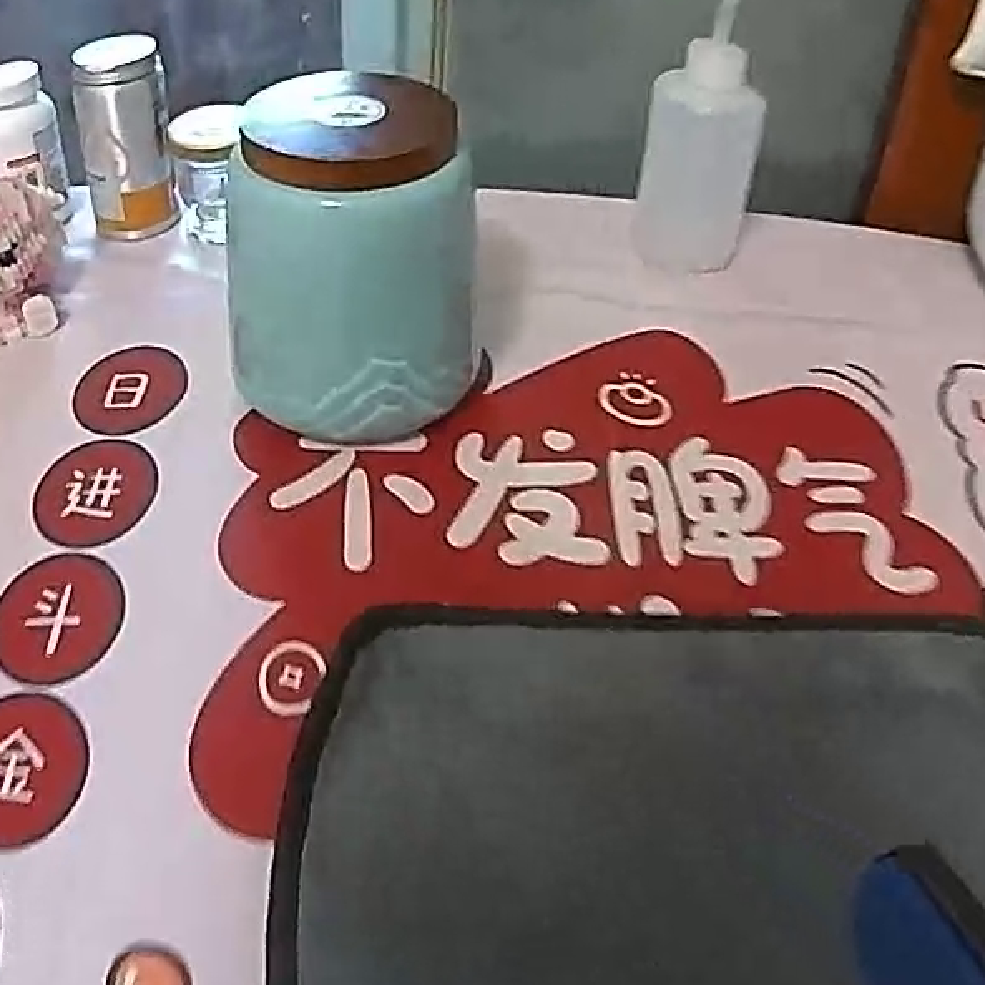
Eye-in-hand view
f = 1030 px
1. Is the teal jar narrow enough to go between the gripper's fingers at their full opening of 20 centimetres? (Y/N)
Y
2. If the robot picked up the teal jar, which horizontal direction would it need to carry it to reach the squeeze bottle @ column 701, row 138?
Right
